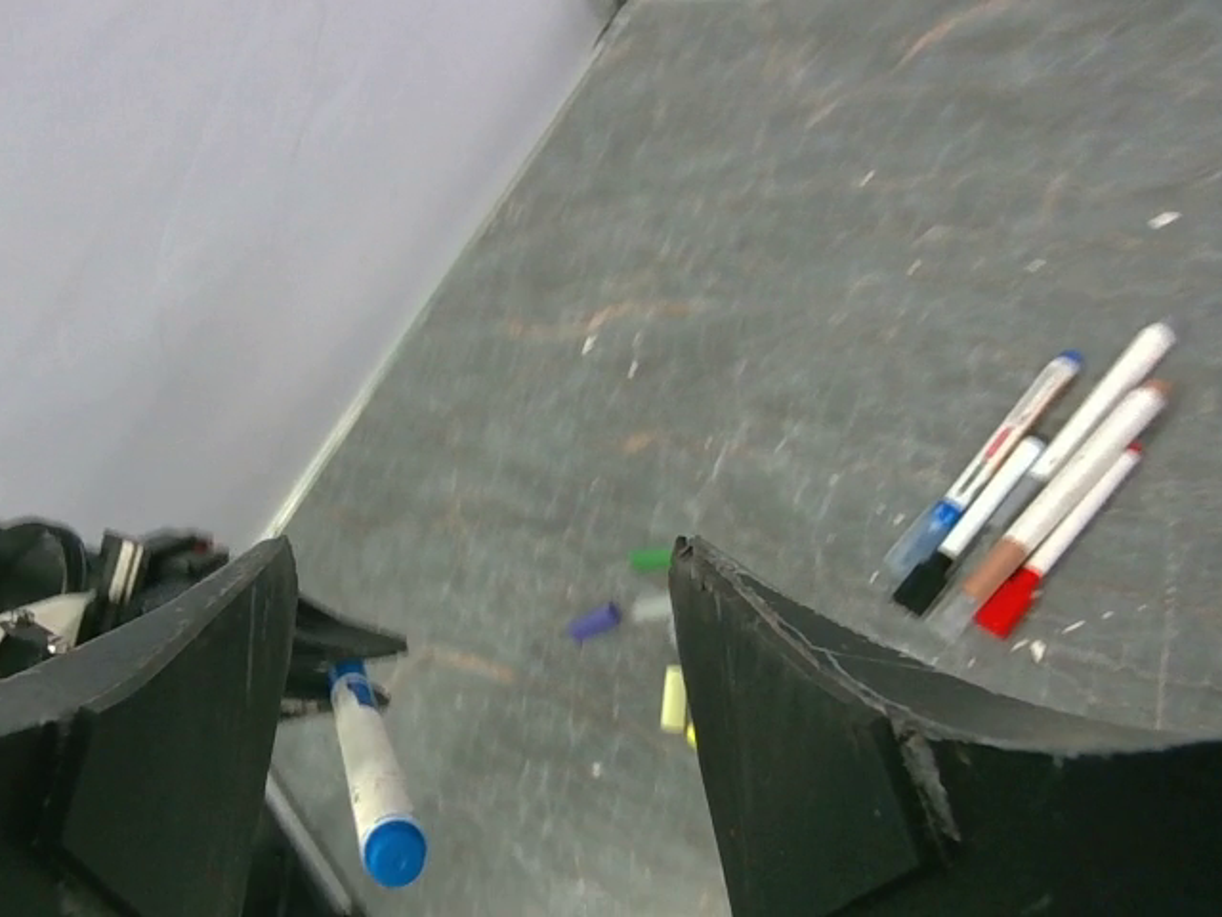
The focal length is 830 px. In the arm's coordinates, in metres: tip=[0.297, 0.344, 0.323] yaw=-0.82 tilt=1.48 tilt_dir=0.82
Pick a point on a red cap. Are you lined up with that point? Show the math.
Red cap: pixel (999, 616)
Where the gripper would land if it went straight down: (883, 811)
Gap right in the image ≈ 0.069 m
Gap up in the image ≈ 0.072 m
Image right, in the arm's axes = (cos(yaw), sin(yaw)) = (cos(-0.82), sin(-0.82)) = (0.682, -0.731)
Image up, in the arm's axes = (-sin(yaw), cos(yaw)) = (0.731, 0.682)
Move = gap right × image right + gap up × image up = 0.069 × (0.682, -0.731) + 0.072 × (0.731, 0.682) = (0.100, -0.001) m
Goal = tip + move = (0.297, 0.344) + (0.100, -0.001) = (0.397, 0.343) m
Distance to move = √(0.100² + (-0.001)²) = 0.100 m
Lined up (within 0.02 m)? 0.100 ≥ 0.02, so no
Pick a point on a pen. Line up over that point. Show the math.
Pen: pixel (927, 533)
Where the gripper would land if it went straight down: (883, 811)
Gap right in the image ≈ 0.052 m
Gap up in the image ≈ 0.120 m
Image right, in the arm's axes = (cos(yaw), sin(yaw)) = (cos(-0.82), sin(-0.82)) = (0.682, -0.731)
Image up, in the arm's axes = (-sin(yaw), cos(yaw)) = (0.731, 0.682)
Move = gap right × image right + gap up × image up = 0.052 × (0.682, -0.731) + 0.120 × (0.731, 0.682) = (0.123, 0.044) m
Goal = tip + move = (0.297, 0.344) + (0.123, 0.044) = (0.420, 0.388) m
Distance to move = √(0.123² + 0.044²) = 0.131 m
Lined up to begin with (within 0.02 m)? 0.131 ≥ 0.02, so no
